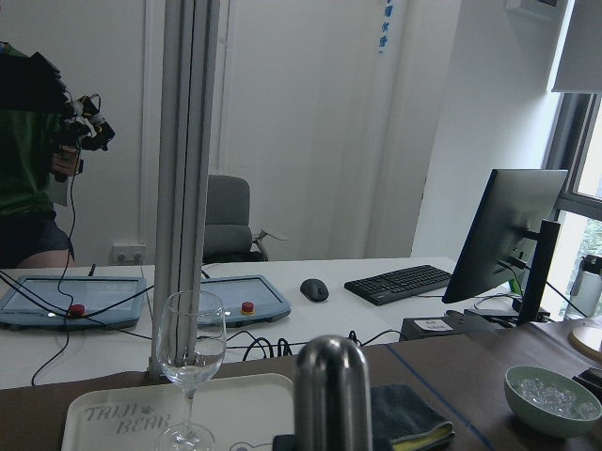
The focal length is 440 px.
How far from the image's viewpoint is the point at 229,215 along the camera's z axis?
2344 millimetres

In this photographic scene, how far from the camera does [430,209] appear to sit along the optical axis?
8.050 feet

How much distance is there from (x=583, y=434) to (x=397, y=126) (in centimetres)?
210.4

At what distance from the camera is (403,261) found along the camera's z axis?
170.7 cm

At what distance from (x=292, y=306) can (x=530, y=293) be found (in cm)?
61.4

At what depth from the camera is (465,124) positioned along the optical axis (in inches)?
93.31

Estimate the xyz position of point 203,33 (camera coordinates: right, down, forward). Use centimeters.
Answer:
(-12.2, -24.4, 54.7)

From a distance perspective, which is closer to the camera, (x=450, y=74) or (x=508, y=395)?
(x=508, y=395)

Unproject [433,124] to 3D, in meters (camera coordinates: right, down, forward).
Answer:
(0.700, -0.552, 2.328)

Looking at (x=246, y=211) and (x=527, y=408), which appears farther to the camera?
(x=246, y=211)

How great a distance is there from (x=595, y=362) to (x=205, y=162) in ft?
2.876

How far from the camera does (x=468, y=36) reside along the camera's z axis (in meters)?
2.235

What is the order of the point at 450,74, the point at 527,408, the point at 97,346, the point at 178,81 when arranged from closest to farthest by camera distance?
the point at 178,81 < the point at 527,408 < the point at 97,346 < the point at 450,74

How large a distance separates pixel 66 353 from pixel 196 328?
21.13 inches

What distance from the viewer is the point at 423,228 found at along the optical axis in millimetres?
2475

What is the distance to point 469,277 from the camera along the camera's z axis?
1.012 meters

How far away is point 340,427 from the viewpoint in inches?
4.66

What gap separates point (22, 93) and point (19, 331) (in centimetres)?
56.5

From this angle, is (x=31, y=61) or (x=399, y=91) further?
(x=399, y=91)

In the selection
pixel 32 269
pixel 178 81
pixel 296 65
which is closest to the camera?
pixel 178 81

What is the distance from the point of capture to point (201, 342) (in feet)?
1.587

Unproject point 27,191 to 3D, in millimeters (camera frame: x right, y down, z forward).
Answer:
(-946, -128, 1508)

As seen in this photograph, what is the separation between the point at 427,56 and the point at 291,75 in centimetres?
81.3
